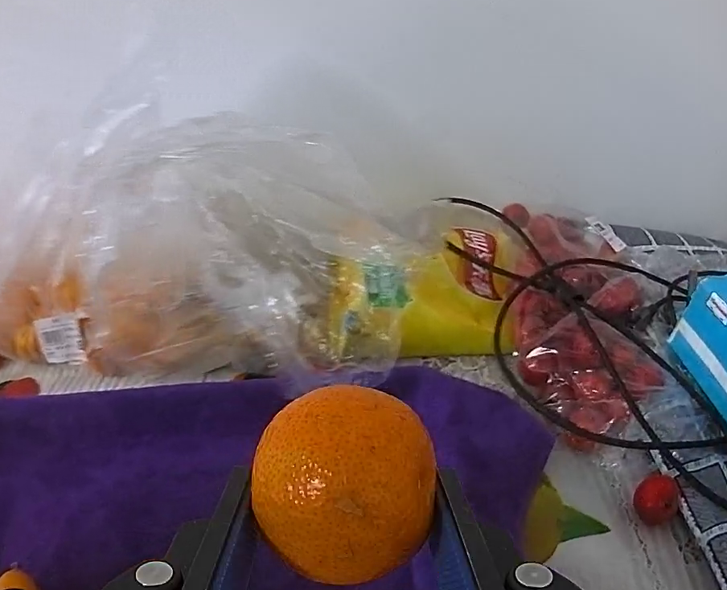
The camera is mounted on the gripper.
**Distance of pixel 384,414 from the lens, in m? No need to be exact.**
Pixel 384,414 sits about 0.10 meters away.

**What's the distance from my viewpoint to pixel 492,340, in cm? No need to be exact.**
It's 30 centimeters away.

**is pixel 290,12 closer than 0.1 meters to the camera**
no

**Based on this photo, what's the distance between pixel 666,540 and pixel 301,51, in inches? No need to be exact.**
That's roughly 15 inches.

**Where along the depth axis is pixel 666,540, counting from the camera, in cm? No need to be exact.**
Somewhere near 20 centimeters.

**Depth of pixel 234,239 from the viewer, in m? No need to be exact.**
Close to 0.26 meters.

